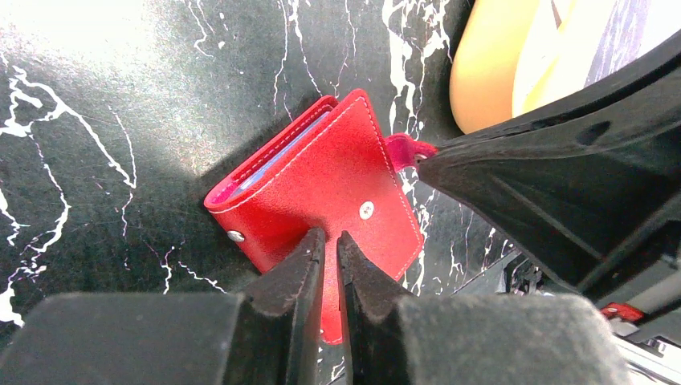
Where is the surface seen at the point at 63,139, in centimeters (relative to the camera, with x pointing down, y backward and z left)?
(-1.6, -9.7, 7.7)

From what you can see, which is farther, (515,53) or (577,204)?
(515,53)

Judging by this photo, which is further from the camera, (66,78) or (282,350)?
(66,78)

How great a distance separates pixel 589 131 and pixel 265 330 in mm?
104

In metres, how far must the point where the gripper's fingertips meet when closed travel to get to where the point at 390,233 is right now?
0.04

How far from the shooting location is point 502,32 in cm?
17.7

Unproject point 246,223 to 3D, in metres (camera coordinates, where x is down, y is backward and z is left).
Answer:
(0.010, -0.125, 0.032)

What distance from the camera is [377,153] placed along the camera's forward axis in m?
0.16

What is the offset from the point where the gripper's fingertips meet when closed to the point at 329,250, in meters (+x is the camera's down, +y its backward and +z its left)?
(0.007, -0.007, 0.000)

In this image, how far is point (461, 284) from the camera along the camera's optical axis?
29.3 cm

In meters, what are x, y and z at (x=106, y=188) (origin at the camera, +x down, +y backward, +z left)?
(-0.002, -0.107, 0.071)

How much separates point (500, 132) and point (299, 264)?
0.09 metres

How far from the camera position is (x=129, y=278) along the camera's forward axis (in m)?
0.12

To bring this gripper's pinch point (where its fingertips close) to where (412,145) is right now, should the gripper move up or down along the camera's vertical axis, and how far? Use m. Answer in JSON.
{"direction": "up", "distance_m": 0.042}

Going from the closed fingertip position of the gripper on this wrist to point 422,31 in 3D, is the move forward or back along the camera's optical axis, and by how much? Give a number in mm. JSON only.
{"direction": "forward", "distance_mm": 34}

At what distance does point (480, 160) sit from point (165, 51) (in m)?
0.12

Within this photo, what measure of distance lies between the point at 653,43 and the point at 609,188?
577 millimetres

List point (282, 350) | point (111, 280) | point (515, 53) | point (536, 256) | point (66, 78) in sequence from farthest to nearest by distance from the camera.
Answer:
point (515, 53)
point (536, 256)
point (111, 280)
point (66, 78)
point (282, 350)

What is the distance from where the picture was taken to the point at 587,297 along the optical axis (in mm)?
119

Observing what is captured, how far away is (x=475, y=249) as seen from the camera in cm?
29.5

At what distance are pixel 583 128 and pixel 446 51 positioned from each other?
0.12 meters

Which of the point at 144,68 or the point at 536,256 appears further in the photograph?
the point at 536,256

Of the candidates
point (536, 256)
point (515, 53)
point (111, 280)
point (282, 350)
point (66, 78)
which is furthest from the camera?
point (515, 53)

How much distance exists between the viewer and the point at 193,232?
12.9 cm

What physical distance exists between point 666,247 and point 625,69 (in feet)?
0.18

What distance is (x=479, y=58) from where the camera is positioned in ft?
0.60

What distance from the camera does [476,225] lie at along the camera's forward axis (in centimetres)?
28.5
